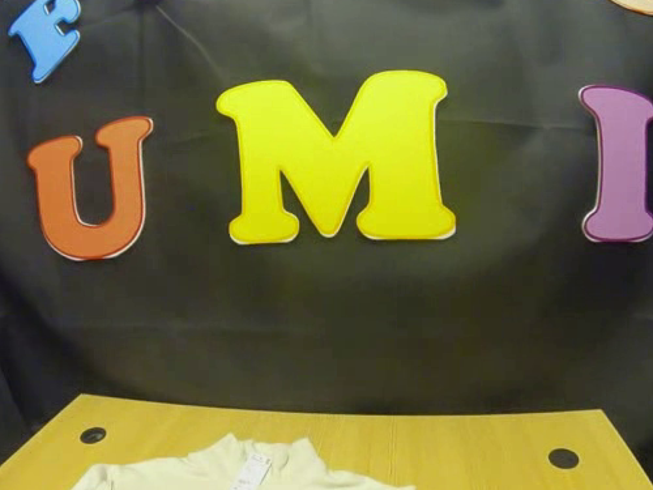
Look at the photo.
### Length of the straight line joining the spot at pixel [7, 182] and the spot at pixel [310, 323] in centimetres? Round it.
79 cm

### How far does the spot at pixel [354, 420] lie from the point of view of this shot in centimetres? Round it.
71 cm

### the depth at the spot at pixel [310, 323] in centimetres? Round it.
73 cm

